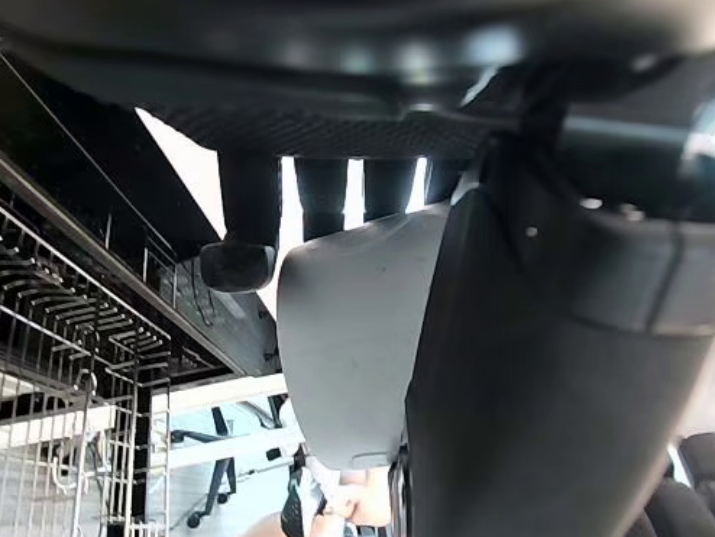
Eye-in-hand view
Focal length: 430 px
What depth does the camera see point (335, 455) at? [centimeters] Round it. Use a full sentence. Along the camera's viewing axis, point (335, 455) is 11 cm out.
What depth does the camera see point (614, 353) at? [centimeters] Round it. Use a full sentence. Along the camera's viewing axis, point (614, 353) is 5 cm out.
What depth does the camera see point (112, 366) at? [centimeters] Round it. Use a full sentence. Along the camera's viewing axis, point (112, 366) is 62 cm out.
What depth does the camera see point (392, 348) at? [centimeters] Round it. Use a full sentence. Along the camera's viewing axis, point (392, 348) is 10 cm out.
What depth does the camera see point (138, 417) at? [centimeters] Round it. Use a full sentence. Along the camera's viewing axis, point (138, 417) is 65 cm out.
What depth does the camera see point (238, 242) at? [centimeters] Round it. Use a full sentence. Along the camera's viewing axis, point (238, 242) is 12 cm out.
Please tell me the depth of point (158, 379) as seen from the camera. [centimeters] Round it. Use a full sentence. From the lens, point (158, 379) is about 68 cm away.
